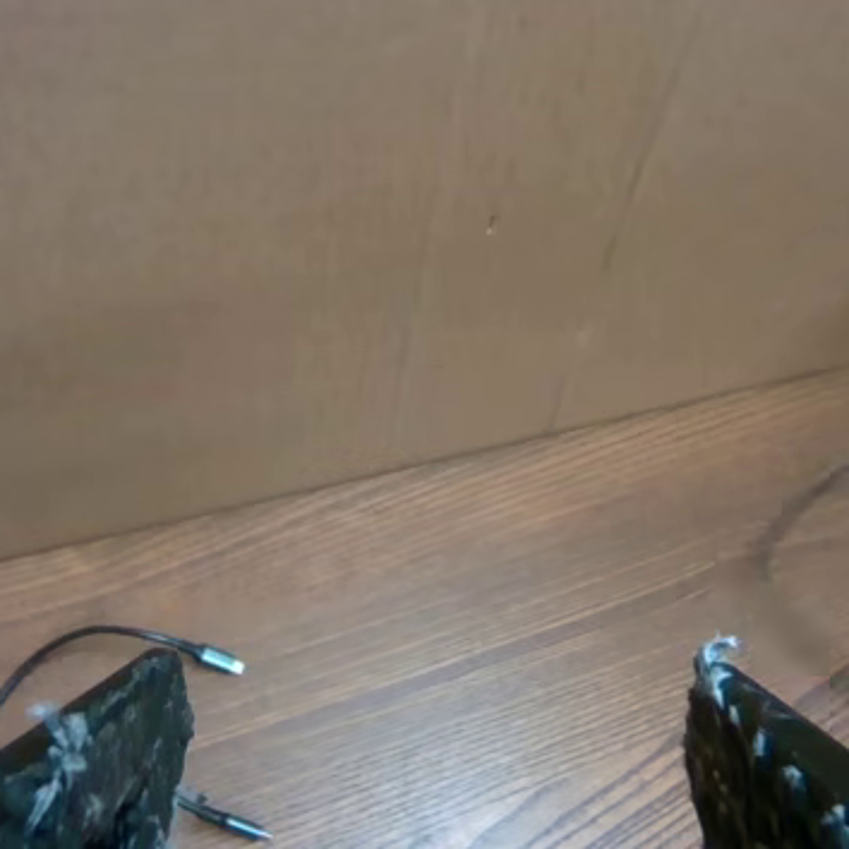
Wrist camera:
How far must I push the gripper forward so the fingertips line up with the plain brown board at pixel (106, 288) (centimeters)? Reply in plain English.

Ignoring sideways offset, the plain brown board at pixel (106, 288) is ahead of the fingertips along the approach axis by 32.5 centimeters.

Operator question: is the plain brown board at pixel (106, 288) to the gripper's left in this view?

yes

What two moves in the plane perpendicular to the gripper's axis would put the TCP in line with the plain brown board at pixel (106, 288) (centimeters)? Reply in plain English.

The in-plane displacement from the gripper axis to the plain brown board at pixel (106, 288) amounts to 17.9 centimeters to the left and 4.6 centimeters down.

